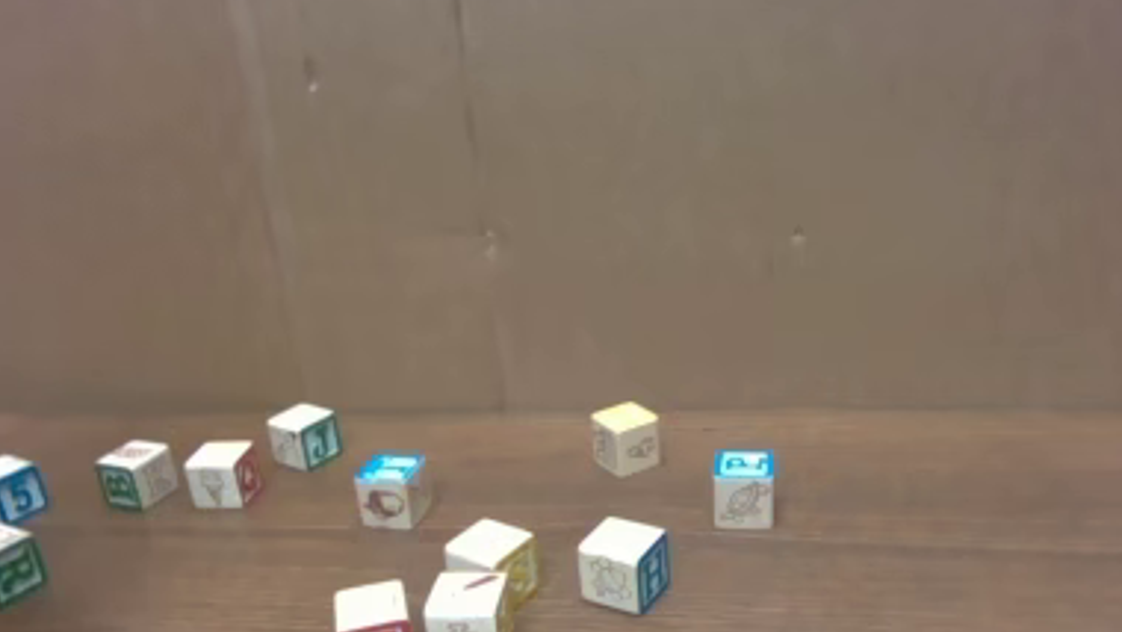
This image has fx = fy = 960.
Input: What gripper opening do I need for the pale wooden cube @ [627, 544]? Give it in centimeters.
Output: 4.1 cm
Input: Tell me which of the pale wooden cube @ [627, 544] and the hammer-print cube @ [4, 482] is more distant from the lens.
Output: The hammer-print cube
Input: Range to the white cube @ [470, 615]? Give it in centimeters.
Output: 39.5 cm
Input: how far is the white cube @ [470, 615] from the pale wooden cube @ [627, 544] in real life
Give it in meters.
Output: 0.080 m
